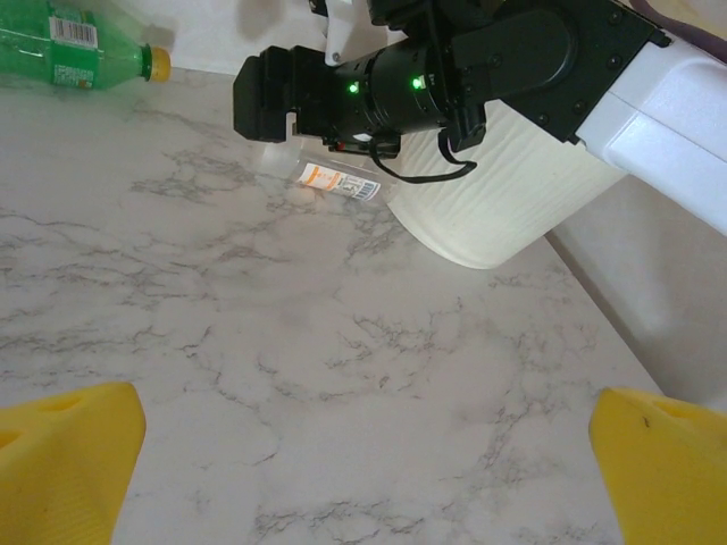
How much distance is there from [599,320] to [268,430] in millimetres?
506

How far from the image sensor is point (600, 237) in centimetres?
68.0

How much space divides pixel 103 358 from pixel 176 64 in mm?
340

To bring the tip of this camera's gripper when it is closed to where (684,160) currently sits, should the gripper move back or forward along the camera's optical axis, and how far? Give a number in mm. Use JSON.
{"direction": "forward", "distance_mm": 100}

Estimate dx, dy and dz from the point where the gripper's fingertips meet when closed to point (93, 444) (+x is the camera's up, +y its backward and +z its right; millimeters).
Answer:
(-2, 15, -50)

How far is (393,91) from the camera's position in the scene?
26.2 cm

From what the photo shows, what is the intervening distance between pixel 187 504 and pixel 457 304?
32.0cm

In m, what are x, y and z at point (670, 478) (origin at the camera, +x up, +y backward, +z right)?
(-0.034, -0.072, 0.050)

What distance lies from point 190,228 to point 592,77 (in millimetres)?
301

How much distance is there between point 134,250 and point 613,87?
12.56 inches

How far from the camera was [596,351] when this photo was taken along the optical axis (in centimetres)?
56.8

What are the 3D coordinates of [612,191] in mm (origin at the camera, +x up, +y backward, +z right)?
(118, -657, 373)

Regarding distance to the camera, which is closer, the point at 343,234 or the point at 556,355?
the point at 343,234

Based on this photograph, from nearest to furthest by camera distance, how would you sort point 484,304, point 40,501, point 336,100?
point 40,501
point 336,100
point 484,304

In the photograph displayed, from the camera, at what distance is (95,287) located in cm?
29.9

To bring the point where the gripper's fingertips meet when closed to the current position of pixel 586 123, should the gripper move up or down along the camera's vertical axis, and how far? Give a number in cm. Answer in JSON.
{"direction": "up", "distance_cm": 10.0}

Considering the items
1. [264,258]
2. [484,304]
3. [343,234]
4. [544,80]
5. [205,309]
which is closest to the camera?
[544,80]

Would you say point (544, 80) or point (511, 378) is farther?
point (511, 378)

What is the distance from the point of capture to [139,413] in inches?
3.77

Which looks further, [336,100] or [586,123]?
[336,100]

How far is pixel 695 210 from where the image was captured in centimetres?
20.2

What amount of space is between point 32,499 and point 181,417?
230 millimetres

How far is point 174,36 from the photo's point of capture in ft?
1.47

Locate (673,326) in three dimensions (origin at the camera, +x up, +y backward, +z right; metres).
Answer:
(-0.079, -0.625, 0.442)

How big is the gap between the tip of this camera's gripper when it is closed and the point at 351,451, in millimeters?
251

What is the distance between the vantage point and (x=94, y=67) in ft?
1.20

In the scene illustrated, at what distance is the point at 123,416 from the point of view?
8.9cm
